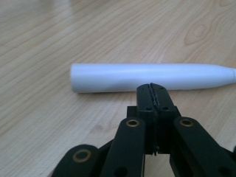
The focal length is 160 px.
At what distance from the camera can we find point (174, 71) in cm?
14.2

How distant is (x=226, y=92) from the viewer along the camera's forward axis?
0.154 m

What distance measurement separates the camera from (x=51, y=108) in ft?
0.465

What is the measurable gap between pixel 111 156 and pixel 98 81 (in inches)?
3.43

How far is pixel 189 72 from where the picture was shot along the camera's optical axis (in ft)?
0.465

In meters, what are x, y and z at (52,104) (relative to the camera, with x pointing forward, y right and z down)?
(0.143, -0.056, 0.014)

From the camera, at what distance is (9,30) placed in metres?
0.174

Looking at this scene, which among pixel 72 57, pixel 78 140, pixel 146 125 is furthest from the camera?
pixel 72 57

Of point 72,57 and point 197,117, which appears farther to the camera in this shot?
point 72,57

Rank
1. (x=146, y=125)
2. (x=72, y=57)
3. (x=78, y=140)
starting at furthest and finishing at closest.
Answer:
(x=72, y=57)
(x=78, y=140)
(x=146, y=125)

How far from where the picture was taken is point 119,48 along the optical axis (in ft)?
0.560

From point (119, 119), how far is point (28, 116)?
7.4cm

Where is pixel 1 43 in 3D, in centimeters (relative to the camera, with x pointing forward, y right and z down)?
(16.7, -11.3, -4.4)

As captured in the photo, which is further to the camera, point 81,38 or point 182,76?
point 81,38

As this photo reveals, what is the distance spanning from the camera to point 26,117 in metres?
0.138

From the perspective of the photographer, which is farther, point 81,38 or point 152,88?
point 81,38

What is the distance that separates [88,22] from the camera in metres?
0.184

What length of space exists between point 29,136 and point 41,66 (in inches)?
2.51

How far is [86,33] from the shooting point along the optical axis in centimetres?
17.7

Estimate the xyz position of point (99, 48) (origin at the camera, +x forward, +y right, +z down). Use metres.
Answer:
(0.170, -0.019, -0.041)

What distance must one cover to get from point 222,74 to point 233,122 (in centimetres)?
4.8

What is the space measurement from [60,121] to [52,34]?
94 millimetres
